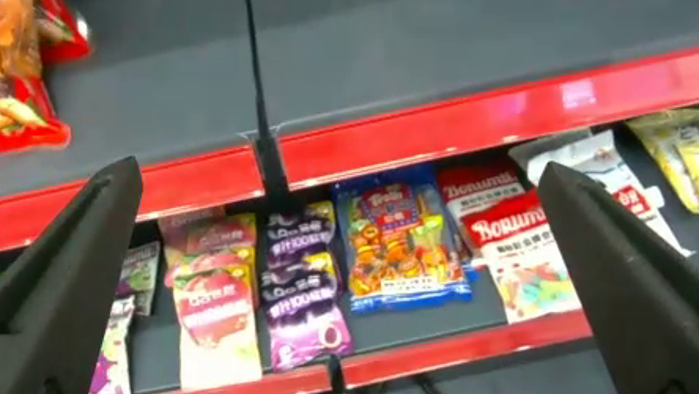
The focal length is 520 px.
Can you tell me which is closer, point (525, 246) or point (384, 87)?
point (384, 87)

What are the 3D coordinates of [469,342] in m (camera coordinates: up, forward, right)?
(-0.191, 0.684, 0.156)

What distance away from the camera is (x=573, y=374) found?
1.016 m

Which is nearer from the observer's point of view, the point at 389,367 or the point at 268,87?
the point at 268,87

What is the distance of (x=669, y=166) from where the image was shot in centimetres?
80.0

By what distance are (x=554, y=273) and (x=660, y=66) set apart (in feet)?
1.252

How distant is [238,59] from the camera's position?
16.87 inches

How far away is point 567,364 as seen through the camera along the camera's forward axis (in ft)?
3.366

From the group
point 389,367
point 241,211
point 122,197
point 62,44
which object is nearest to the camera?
point 122,197

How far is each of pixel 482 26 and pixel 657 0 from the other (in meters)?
0.130

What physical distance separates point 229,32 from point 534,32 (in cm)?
25.7

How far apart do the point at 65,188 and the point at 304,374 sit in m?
0.413

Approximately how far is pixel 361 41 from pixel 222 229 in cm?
45.7

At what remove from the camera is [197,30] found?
0.469 m

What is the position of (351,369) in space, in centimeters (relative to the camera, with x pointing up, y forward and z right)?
(-22.5, 66.6, 0.2)

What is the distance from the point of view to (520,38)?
0.401m

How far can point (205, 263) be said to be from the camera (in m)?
0.750

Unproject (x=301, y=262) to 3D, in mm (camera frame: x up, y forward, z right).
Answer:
(-97, 748, -71)

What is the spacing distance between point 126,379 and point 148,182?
44.4cm

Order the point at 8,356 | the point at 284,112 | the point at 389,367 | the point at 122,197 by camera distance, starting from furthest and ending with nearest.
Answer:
the point at 389,367 → the point at 284,112 → the point at 122,197 → the point at 8,356

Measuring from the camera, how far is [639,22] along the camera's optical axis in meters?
0.397

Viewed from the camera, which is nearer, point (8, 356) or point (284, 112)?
point (8, 356)

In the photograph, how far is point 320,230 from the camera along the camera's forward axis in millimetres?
760
